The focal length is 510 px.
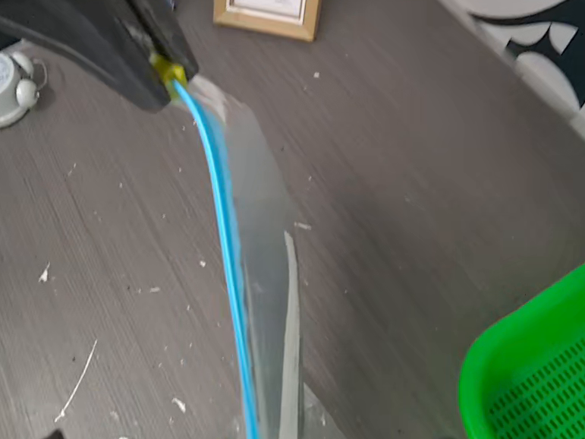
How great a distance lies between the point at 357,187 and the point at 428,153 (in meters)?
0.094

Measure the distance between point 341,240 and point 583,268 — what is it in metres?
0.223

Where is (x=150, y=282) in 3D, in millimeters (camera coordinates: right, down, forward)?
(-157, 63, 553)

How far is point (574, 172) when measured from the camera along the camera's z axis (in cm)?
59.5

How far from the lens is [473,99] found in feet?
2.083

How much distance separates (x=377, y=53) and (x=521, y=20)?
17.4 cm

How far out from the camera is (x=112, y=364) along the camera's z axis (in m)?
0.522

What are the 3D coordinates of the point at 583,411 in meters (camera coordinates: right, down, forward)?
(0.254, 0.154, 0.486)

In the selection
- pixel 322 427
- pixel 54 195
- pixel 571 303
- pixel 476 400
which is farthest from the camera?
pixel 54 195

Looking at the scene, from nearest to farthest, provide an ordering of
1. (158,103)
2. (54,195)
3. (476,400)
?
1. (158,103)
2. (476,400)
3. (54,195)

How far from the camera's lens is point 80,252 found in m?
0.567

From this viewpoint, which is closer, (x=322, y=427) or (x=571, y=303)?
(x=571, y=303)

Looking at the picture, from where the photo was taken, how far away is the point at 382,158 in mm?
605

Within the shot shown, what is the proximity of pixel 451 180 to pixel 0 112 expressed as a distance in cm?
55.7

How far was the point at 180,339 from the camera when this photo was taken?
1.741 feet

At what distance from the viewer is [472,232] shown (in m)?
0.569

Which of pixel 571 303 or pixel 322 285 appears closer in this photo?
pixel 571 303

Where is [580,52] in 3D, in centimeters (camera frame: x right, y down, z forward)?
(32.1, -17.8, 58.5)

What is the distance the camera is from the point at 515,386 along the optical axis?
496 millimetres

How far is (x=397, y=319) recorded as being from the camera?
535mm

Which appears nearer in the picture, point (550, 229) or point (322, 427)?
point (322, 427)

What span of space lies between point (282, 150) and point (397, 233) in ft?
0.530

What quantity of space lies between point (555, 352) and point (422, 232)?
158 mm
